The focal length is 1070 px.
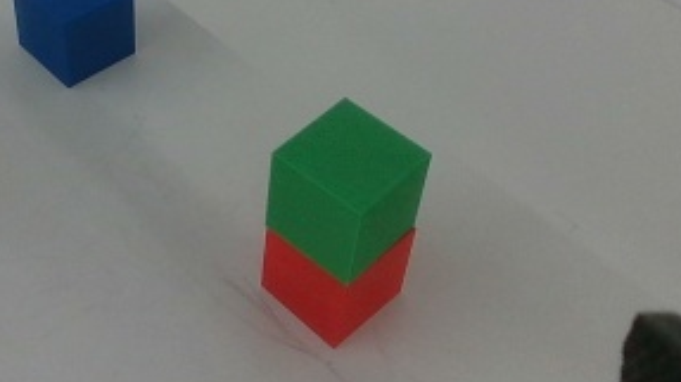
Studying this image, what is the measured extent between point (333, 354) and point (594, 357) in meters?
0.13

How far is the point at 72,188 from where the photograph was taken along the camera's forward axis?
567 millimetres

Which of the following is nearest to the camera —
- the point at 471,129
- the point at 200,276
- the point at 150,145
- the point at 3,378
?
the point at 3,378

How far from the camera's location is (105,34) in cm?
60.2

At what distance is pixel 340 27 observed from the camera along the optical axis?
67.7 cm

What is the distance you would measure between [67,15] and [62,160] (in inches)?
3.14

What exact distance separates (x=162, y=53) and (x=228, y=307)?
0.18 meters

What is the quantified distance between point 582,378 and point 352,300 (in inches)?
4.79

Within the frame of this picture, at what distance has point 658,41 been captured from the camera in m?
0.71

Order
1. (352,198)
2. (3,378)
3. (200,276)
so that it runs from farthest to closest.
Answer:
(200,276)
(3,378)
(352,198)

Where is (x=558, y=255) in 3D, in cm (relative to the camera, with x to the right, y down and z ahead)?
(11.4, 3.3, 58.6)

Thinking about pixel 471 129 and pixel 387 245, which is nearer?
pixel 387 245

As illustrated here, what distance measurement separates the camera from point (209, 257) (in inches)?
21.69

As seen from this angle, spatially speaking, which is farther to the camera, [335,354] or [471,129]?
[471,129]

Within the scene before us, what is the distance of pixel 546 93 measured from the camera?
2.178ft

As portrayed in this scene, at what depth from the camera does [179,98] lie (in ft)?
2.03

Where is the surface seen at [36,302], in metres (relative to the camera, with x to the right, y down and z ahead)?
(-0.148, 0.055, 0.519)

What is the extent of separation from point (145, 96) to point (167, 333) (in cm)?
16.0

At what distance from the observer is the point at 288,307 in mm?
534

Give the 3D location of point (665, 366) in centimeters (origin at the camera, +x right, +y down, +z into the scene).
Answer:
(3.2, 1.7, 11.1)

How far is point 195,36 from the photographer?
0.65 m

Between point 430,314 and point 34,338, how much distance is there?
19.4cm

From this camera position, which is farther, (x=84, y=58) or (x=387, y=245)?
(x=84, y=58)
